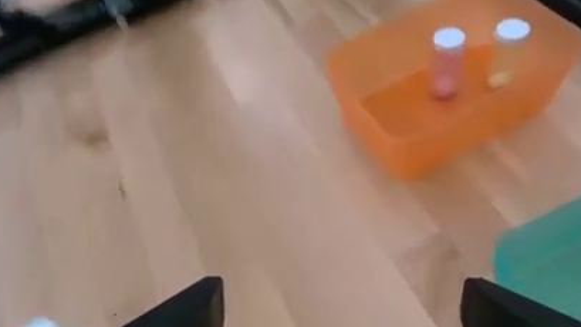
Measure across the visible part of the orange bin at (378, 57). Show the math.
Physical span ≈ 14.2 cm
Opposite edges: (424, 4), (494, 136)
Apparent span = sqrt((494 - 424)^2 + (136 - 4)^2) = 149 px
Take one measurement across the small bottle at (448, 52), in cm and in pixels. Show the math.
Physical span ≈ 6.3 cm
Opposite edges: (446, 97), (450, 28)
Apparent span = sqrt((450 - 446)^2 + (97 - 28)^2) = 69 px
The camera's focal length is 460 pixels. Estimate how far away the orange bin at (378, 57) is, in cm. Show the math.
Depth = focal length * physical span / apparent span = 460 * 14.2 / 149 = 43.8 cm
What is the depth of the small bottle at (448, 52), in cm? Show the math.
Depth = focal length * physical span / apparent span = 460 * 6.3 / 69 = 42.0 cm
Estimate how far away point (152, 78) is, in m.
0.56
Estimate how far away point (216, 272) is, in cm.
40.2
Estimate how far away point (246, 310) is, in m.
0.38
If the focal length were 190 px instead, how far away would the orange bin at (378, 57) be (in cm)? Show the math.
Depth = focal length * physical span / apparent span = 190 * 14.2 / 149 = 18.1 cm
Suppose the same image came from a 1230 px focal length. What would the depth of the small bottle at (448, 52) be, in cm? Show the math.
Depth = focal length * physical span / apparent span = 1230 * 6.3 / 69 = 112.3 cm
